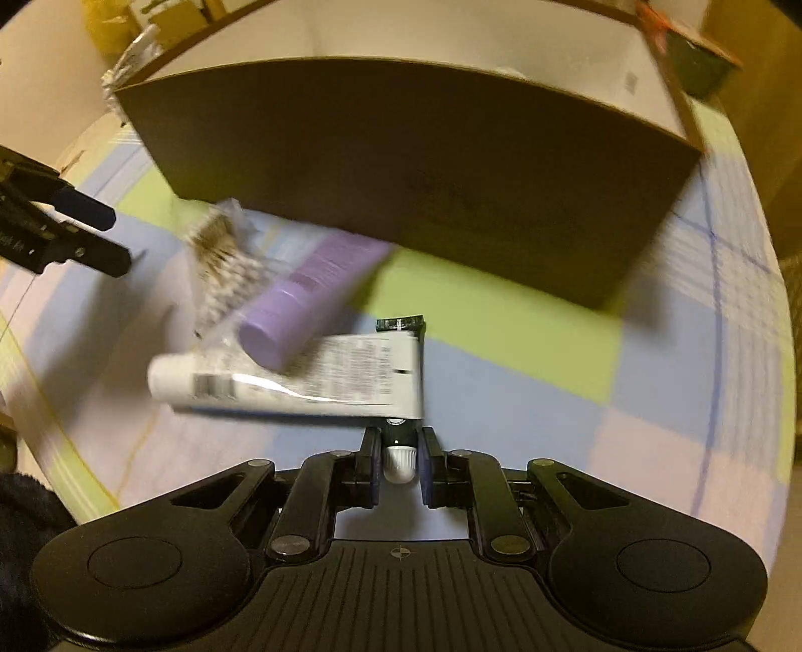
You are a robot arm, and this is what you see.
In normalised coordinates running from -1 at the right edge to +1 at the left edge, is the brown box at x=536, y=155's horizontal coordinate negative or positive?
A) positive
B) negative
B
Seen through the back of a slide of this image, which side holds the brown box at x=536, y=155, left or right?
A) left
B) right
A
